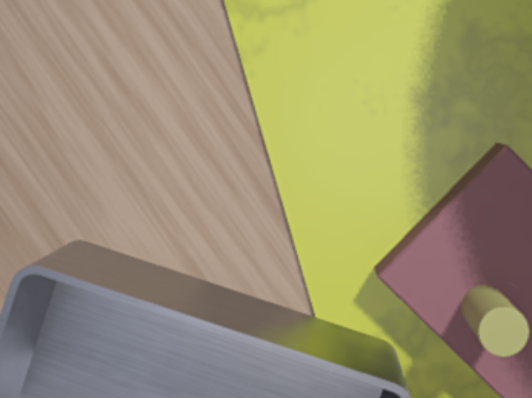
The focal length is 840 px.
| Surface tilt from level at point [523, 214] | 0 degrees |
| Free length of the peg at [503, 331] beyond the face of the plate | 19mm |
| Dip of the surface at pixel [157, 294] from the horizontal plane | 90 degrees |
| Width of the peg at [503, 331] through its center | 9mm |
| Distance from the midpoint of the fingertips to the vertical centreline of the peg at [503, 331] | 37mm |
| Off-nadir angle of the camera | 7 degrees |
